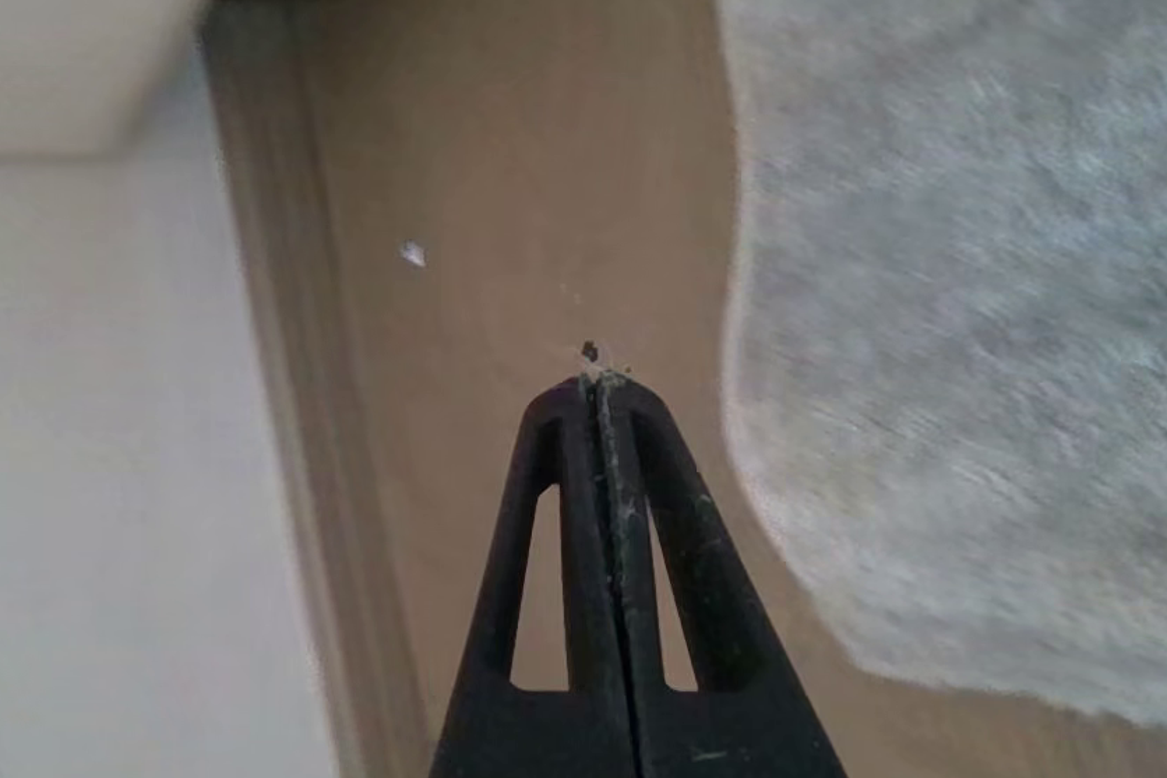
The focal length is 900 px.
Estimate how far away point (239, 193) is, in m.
0.647
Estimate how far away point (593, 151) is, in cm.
45.9
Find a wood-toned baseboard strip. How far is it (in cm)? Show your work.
Position in the image: (247, 35)
Opposite edges: (282, 456), (366, 442)
Span in the image = sqrt((366 - 282)^2 + (456 - 442)^2) = 85 px
True span ≈ 6.1 cm
Distance = focal length * true span / span in the image = 900 * 6.1 / 85 = 64.6 cm
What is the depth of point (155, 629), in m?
0.587
